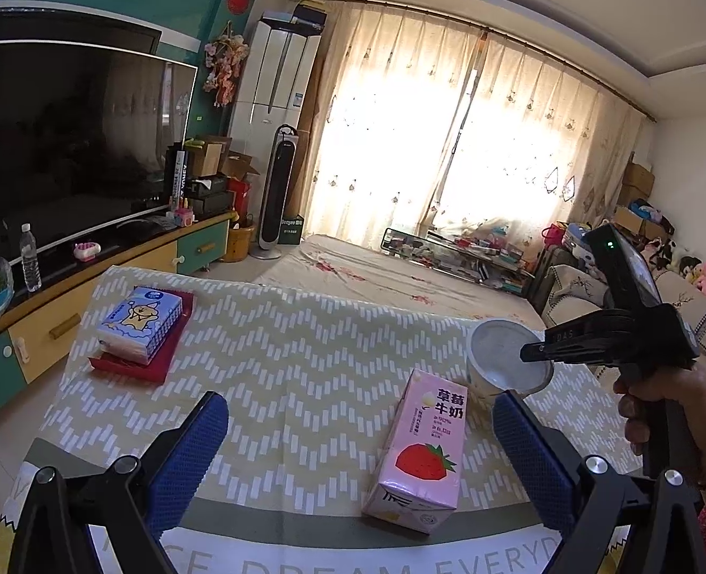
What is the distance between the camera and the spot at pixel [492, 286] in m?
2.39
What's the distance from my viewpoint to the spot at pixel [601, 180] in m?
2.21
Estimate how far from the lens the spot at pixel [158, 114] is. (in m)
1.33
